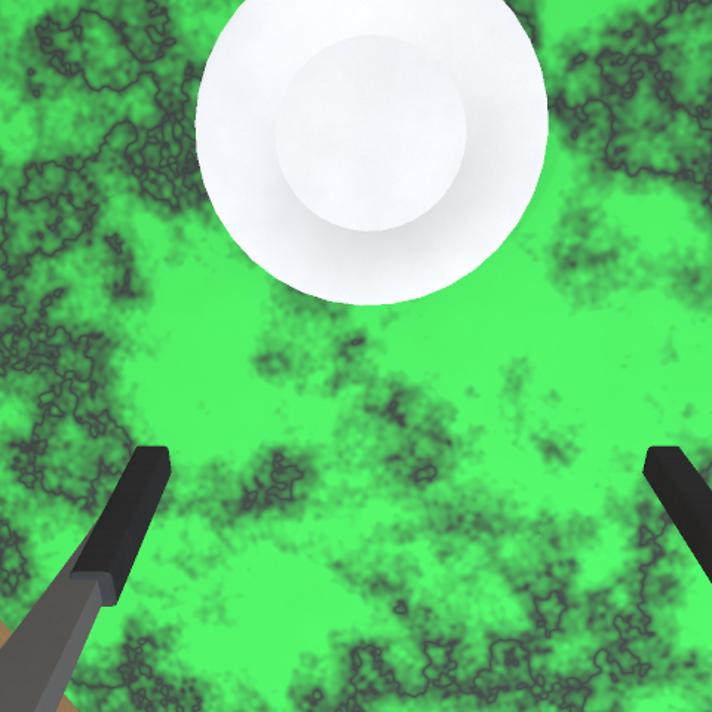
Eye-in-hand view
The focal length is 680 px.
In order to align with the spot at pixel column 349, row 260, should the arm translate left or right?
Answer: Left
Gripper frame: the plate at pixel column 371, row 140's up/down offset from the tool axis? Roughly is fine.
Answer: Up: 3 cm
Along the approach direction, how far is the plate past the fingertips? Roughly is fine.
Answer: Approx. 21 cm
